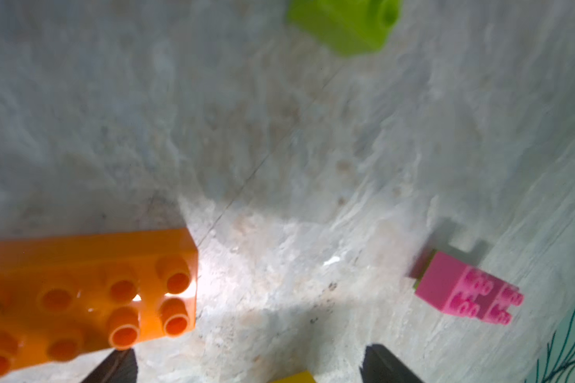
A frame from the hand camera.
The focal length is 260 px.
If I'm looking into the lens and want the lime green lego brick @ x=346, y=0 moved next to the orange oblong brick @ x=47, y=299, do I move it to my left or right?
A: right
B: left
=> A
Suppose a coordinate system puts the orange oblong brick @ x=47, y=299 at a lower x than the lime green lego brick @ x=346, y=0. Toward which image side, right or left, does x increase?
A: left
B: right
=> B
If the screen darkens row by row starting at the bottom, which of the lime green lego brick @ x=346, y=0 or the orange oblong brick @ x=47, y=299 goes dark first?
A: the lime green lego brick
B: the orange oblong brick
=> B
